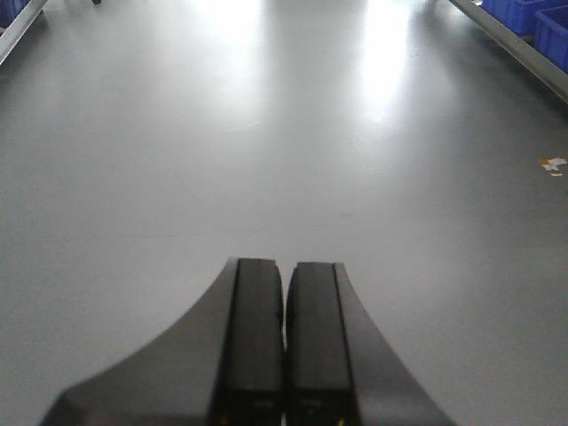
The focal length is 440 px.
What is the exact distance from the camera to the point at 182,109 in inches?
80.69

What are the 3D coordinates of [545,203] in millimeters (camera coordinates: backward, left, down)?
(-1501, -923, 35)

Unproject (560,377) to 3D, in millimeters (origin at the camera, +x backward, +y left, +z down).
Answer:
(-1031, -673, 433)

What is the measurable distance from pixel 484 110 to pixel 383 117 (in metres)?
0.477

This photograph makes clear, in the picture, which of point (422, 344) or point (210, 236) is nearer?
point (422, 344)

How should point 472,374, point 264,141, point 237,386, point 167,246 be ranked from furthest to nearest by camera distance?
point 264,141 > point 167,246 > point 472,374 > point 237,386

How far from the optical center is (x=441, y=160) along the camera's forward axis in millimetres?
1698

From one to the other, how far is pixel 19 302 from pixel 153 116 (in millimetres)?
1029

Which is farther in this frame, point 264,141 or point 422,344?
point 264,141

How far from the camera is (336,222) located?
1430 millimetres

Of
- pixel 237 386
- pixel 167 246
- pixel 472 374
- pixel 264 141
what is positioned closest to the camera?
pixel 237 386

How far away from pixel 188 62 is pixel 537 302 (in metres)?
2.041

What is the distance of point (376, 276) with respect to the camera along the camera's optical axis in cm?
125.3

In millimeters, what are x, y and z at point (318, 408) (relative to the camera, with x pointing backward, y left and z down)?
(-74, -7, 36)

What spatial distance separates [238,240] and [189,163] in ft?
1.536

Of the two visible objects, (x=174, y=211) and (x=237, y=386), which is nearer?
(x=237, y=386)

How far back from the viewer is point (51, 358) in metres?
1.083

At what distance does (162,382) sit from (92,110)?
7.250 ft

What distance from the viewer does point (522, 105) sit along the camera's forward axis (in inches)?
81.84

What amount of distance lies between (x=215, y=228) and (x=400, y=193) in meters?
0.654

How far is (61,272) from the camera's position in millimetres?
1298

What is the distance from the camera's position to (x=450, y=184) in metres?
1.574

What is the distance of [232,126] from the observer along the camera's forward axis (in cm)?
192.0
